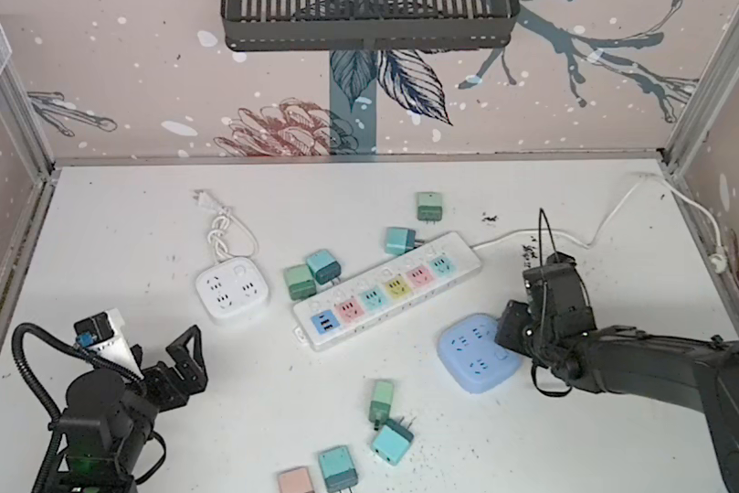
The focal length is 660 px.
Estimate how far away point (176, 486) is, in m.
0.870
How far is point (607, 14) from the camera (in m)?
1.057
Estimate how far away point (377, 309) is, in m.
0.995
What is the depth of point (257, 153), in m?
1.274
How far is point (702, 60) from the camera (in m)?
1.118
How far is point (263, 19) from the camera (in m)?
0.946
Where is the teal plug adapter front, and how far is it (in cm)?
(341, 475), 84.2 cm
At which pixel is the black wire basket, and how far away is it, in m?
(294, 5), 1.079 m
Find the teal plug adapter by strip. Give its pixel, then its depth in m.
(397, 241), 1.090 m
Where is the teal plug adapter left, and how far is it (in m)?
(325, 269), 1.055 m
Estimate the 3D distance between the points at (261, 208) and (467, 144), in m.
0.414
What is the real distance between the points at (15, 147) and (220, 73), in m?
0.404
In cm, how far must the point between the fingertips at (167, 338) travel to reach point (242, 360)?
14.9
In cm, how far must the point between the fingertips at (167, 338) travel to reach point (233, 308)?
15.5
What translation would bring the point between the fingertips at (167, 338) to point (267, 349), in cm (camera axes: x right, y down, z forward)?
11.9, 3.9, 12.1
